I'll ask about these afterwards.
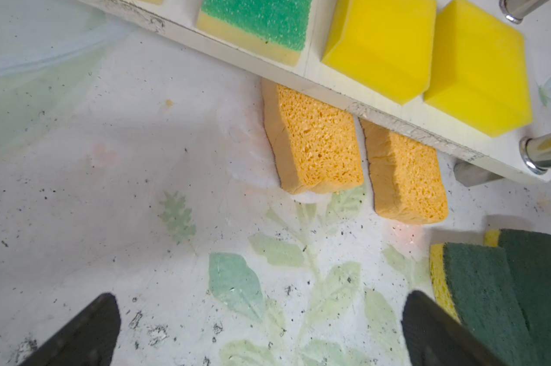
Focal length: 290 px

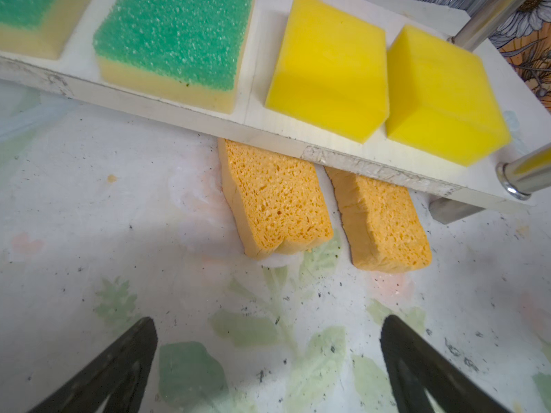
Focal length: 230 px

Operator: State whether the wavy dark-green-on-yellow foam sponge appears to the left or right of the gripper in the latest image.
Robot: left
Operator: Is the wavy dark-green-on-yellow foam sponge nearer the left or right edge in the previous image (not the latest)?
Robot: right
